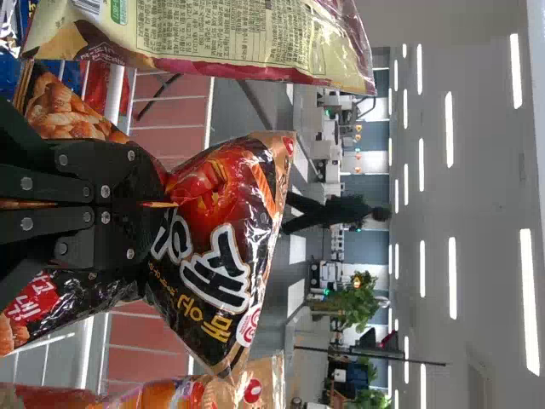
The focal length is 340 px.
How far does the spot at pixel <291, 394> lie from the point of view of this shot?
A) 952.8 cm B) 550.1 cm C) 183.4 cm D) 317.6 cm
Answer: B
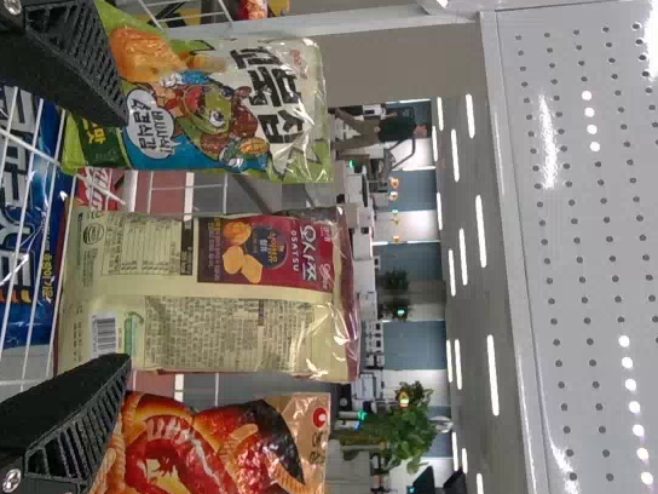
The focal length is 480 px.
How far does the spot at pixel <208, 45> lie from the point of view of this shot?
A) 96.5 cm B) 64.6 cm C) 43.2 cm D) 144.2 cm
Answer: C
